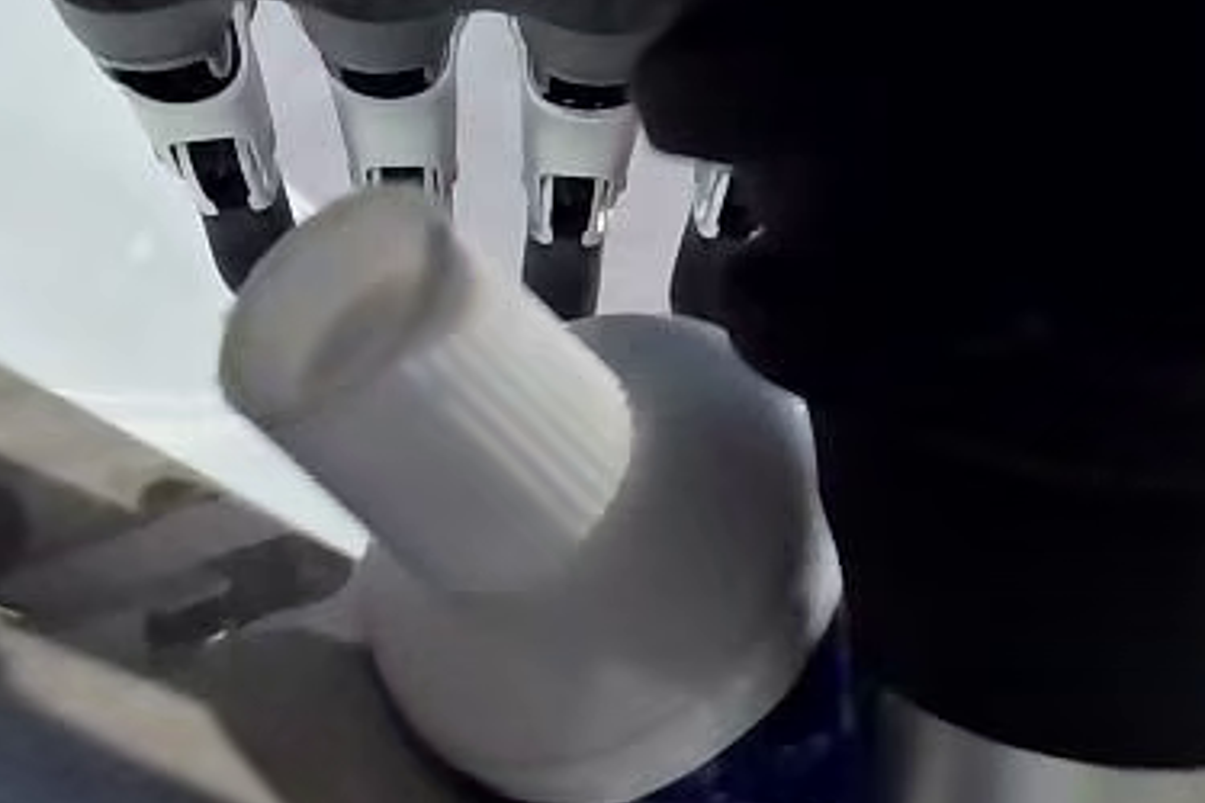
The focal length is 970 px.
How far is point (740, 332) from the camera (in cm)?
5.4
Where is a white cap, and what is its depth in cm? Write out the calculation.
Location: (380, 354)
Endpoints: (276, 246), (583, 539)
Apparent size = sqrt((583 - 276)^2 + (539 - 246)^2) = 424 px
Actual size: about 3.6 cm
Depth = focal length * actual size / apparent size = 970 * 3.6 / 424 = 8.2 cm
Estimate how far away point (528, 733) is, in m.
0.090
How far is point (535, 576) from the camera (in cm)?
8.8
